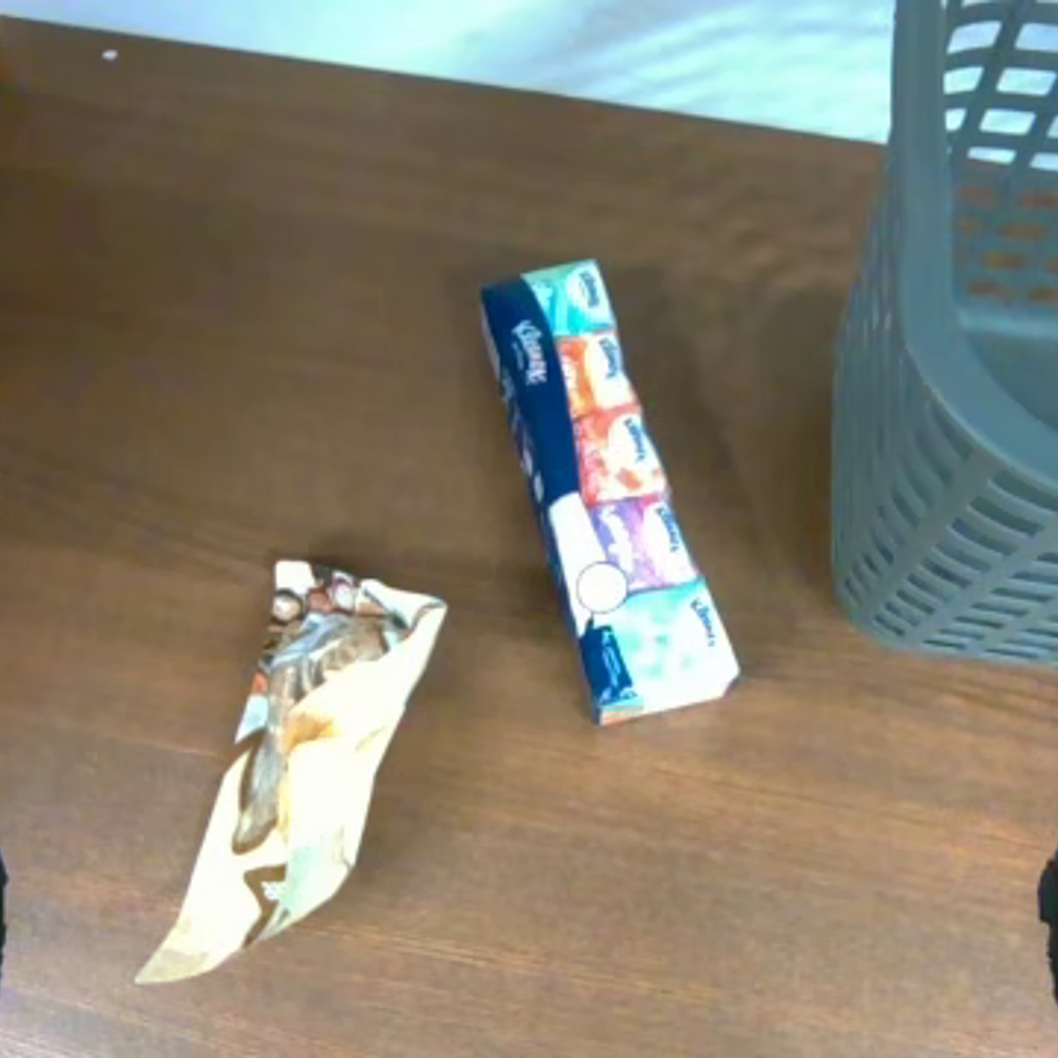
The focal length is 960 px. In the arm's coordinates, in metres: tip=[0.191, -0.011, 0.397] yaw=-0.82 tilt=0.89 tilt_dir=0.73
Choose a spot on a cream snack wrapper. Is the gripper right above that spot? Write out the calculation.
Cream snack wrapper: pixel (348, 630)
Where the gripper would land: (550, 953)
Gap right in the image ≈ -0.104 m
Gap up in the image ≈ 0.148 m
Image right, in the arm's axes = (cos(yaw), sin(yaw)) = (cos(-0.82), sin(-0.82)) = (0.682, -0.731)
Image up, in the arm's axes = (-sin(yaw), cos(yaw)) = (0.731, 0.682)
Move = gap right × image right + gap up × image up = -0.104 × (0.682, -0.731) + 0.148 × (0.731, 0.682) = (0.037, 0.177) m
Target = tip + move = (0.191, -0.011) + (0.037, 0.177) = (0.228, 0.166) m
Length of the move = √(0.037² + 0.177²) = 0.181 m
Lined up (within 0.02 m)? 0.181 ≥ 0.02, so no
